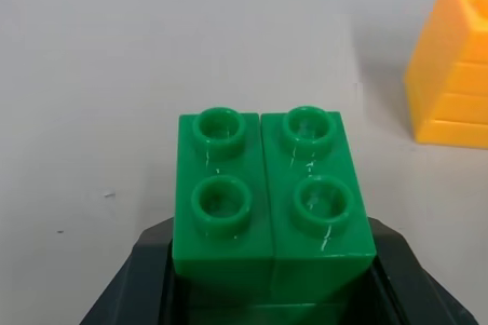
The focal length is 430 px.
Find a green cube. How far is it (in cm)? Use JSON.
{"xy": [321, 230], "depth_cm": 6.8}
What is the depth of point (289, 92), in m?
0.143
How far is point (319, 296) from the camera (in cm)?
8.0
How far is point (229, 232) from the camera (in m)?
0.068
